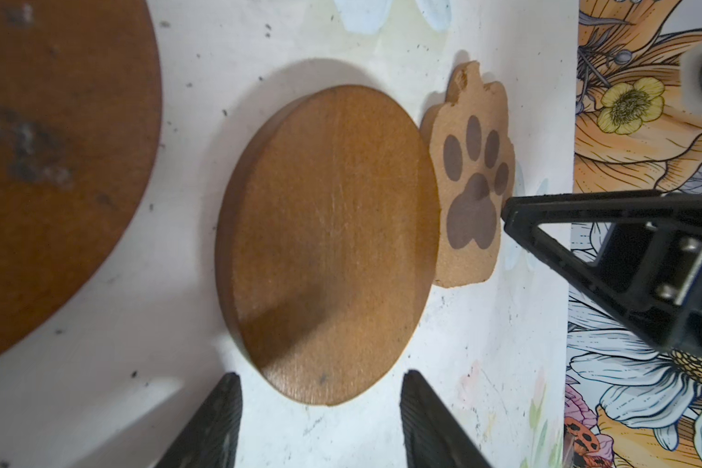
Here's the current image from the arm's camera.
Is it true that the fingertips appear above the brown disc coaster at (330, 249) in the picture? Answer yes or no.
No.
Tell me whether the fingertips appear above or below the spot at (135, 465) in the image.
Above.
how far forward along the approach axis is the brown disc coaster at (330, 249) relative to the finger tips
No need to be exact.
3cm.
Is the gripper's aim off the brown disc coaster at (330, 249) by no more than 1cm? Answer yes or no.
No.
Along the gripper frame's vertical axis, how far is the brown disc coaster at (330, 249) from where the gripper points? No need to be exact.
Up 3cm.
